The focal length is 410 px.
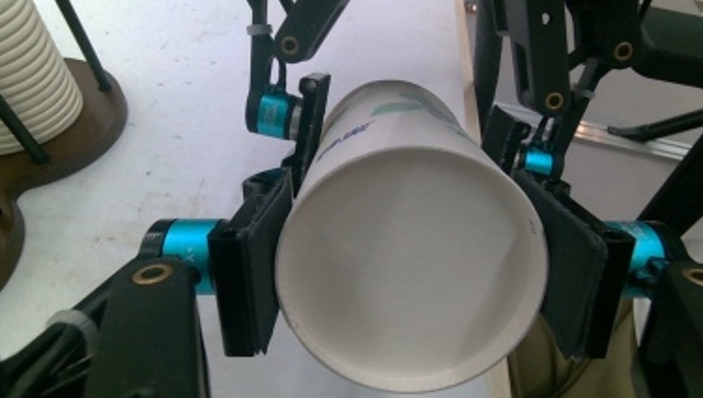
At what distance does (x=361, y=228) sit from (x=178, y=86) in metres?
0.267

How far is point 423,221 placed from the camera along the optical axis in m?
0.078

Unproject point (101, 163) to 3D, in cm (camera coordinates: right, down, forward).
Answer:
(-15.1, -2.1, 24.8)

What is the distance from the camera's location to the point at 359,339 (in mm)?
85

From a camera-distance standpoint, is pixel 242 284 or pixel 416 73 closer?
pixel 242 284

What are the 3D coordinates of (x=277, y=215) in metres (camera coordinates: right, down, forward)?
(-0.017, 0.004, 0.093)

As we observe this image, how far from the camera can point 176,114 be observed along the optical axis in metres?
0.279

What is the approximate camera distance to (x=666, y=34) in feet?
0.983

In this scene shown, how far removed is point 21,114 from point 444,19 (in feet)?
1.132

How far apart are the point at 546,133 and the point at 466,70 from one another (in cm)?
23.3

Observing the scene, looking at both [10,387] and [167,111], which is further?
[167,111]

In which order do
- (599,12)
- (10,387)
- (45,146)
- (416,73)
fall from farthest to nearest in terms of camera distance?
(416,73), (45,146), (599,12), (10,387)

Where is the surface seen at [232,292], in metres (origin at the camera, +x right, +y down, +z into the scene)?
(-0.022, 0.018, 0.077)

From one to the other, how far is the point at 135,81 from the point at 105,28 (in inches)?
2.98

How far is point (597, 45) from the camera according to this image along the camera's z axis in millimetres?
117

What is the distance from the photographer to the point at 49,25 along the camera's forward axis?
1.086ft

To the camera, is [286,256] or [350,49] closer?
[286,256]

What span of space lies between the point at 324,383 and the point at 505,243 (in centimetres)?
13.5

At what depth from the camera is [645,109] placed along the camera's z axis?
1.289 meters

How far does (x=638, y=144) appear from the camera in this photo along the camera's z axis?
117.7cm

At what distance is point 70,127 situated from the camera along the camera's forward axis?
9.56 inches

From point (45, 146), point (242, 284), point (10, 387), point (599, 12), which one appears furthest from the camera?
point (45, 146)

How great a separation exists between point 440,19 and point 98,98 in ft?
0.996
